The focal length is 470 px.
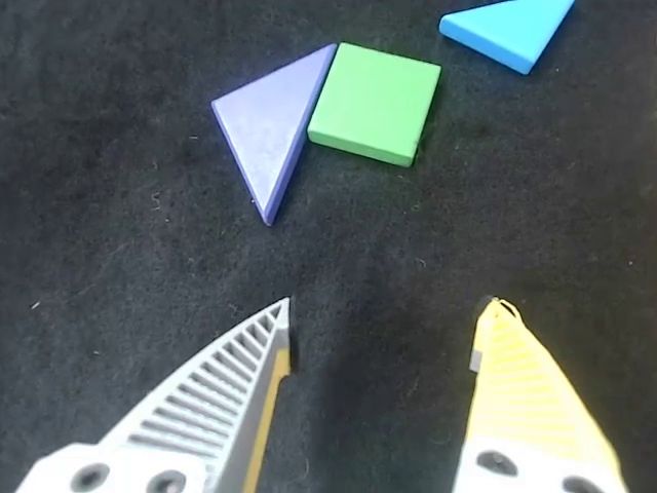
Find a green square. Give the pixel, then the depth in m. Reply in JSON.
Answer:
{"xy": [374, 103], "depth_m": 0.158}

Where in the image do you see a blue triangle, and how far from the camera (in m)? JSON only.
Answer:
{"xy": [513, 27], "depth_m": 0.161}

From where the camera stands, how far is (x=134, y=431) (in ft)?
0.272

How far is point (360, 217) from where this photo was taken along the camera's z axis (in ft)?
0.526

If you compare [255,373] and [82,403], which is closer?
[255,373]

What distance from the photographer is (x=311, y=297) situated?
0.157 metres

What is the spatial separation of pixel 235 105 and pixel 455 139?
7.8 centimetres

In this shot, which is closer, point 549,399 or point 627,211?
point 549,399

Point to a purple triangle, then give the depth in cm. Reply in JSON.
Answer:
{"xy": [263, 134], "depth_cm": 16.1}

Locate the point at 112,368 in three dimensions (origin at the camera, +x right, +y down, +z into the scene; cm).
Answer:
(-6.9, 4.3, 15.8)

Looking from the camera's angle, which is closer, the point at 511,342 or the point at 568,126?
the point at 511,342

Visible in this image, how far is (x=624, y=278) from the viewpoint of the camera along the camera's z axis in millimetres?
151

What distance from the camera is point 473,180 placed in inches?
6.27

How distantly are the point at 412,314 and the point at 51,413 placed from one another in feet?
0.410

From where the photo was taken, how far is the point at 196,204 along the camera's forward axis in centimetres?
16.5

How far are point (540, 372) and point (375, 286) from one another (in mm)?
66

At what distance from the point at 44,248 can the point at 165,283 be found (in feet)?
0.152

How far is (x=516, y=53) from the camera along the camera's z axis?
15.9cm

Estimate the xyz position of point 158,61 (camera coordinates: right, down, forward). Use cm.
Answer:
(-5.9, -6.7, 17.5)

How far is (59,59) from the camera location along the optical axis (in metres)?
0.178
